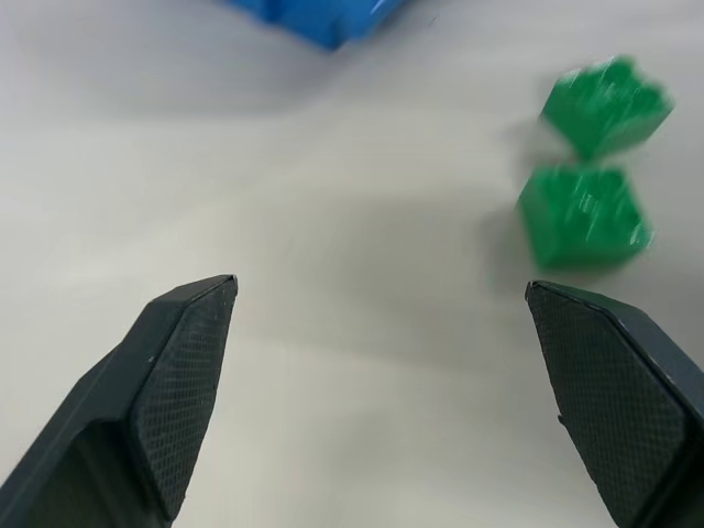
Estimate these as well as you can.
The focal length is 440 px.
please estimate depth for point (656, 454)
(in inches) Point (656, 454) sits about 2.4 inches away.
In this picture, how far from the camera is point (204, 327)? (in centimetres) Point (204, 327) sits about 7.9 centimetres away.
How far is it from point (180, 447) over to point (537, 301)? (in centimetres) It's about 7.7 centimetres.
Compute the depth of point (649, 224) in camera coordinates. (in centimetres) It's roughly 15.5 centimetres from the lens.
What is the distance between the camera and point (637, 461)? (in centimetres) Depth: 6.4 centimetres.
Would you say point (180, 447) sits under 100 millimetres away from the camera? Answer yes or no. Yes.
